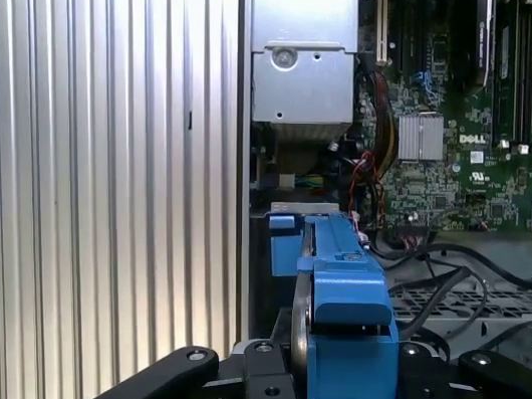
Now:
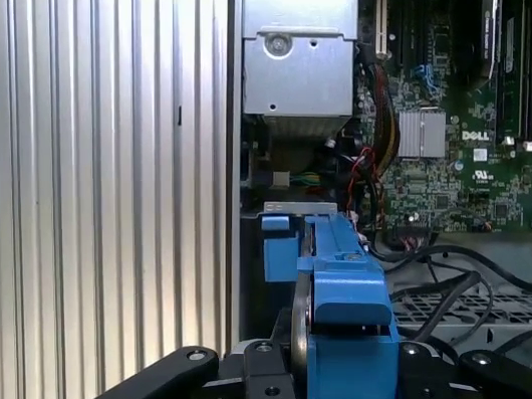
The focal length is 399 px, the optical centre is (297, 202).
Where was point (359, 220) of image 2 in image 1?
[361, 219]
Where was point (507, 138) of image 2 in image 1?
[502, 141]
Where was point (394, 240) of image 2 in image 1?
[395, 239]
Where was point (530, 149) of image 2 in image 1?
[525, 151]
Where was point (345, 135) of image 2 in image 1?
[347, 138]
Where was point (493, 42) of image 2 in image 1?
[487, 51]
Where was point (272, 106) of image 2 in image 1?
[279, 114]
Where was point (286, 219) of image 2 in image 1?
[292, 218]
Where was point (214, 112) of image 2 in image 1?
[223, 116]
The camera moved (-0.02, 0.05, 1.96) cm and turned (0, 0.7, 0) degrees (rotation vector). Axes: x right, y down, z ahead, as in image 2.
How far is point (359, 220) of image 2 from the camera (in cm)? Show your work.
In image 1: (361, 219)
Lens distortion: small
Without the rotation = (361, 219) rotated by (0, -0.7, 0) degrees = (356, 219)
Shift in x = 356 - 359 = -3 px, too small to triangulate
Depth: about 34.2 cm
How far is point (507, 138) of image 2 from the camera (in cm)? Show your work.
In image 1: (502, 141)
Lens distortion: small
Without the rotation = (502, 141) rotated by (0, -0.7, 0) degrees = (496, 141)
Shift in x = 496 - 507 = -11 px
Pixels from centre = 496 - 297 = 199 px
Depth = (focal length * move right - pixels from centre * move ahead) / shift = (399 * (-0.02) - 199 * 1.96) / (-11) = (-7.98 - 390.04) / (-11) = -398.02 / (-11) = 36.2 cm
